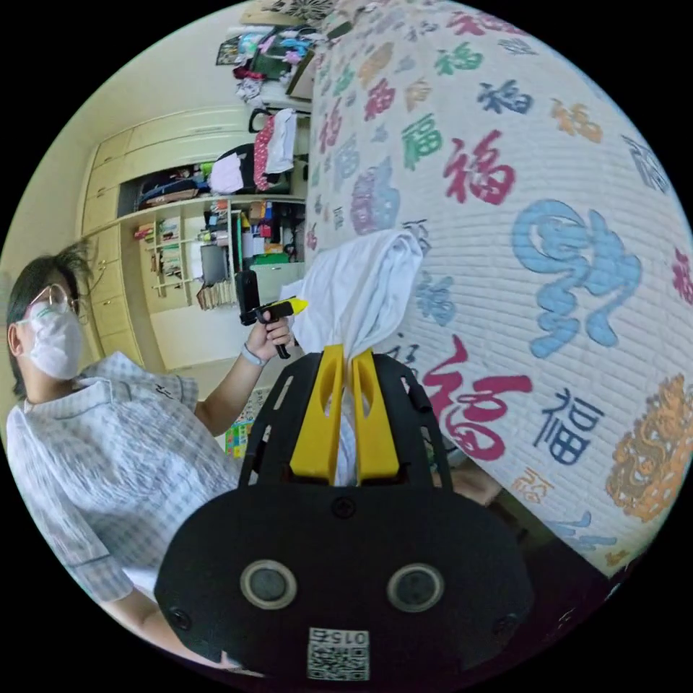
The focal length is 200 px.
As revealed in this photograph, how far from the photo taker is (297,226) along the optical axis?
2.169 meters

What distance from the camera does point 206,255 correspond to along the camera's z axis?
6.107ft

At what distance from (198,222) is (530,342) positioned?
9.952 feet

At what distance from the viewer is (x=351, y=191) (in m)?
0.413

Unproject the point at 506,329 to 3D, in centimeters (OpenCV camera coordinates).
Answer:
(18.5, -2.5, 19.4)

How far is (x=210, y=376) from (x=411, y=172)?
285.1 cm

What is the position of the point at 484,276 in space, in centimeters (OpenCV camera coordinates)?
(16.6, -9.1, 20.7)

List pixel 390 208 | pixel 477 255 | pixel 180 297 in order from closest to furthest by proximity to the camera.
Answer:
pixel 477 255 < pixel 390 208 < pixel 180 297

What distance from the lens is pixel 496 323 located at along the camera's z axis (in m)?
0.205

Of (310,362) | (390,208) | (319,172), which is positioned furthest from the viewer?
(319,172)

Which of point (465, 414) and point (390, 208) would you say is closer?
point (465, 414)

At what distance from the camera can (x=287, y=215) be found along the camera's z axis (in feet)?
6.195

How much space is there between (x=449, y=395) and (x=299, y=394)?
27.6cm

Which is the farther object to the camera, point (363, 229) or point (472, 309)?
point (363, 229)

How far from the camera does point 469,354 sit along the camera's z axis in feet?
0.813

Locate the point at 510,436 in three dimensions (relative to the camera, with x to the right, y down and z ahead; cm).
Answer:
(20.9, 11.0, 19.9)

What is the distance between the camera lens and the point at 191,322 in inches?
88.40

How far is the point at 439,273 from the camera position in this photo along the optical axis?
26.6 cm

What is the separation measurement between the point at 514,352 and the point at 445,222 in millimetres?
194

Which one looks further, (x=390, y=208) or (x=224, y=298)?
(x=224, y=298)

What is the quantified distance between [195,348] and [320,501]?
3214 mm

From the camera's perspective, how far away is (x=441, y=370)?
0.981 ft

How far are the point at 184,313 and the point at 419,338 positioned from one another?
2.968 metres
